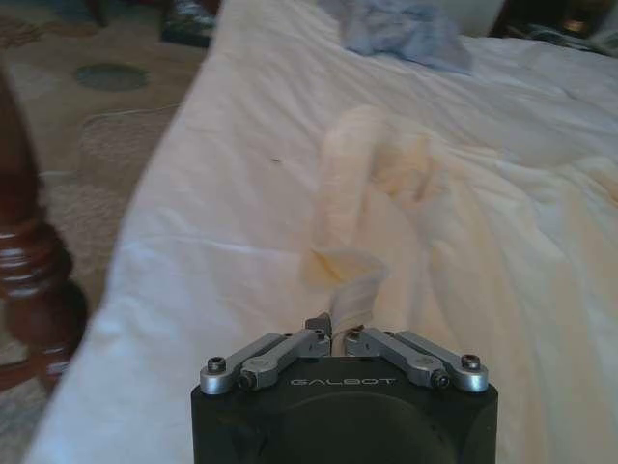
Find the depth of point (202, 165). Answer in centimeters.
45.8 cm or so.

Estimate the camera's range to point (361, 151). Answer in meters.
The camera is 0.573 m from point (361, 151).

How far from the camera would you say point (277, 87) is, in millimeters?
The depth is 680 mm.

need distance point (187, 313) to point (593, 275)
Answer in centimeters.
Roughly 47.7 cm.

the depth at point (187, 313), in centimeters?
It's about 30.4 cm away.

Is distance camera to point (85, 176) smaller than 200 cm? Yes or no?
Yes

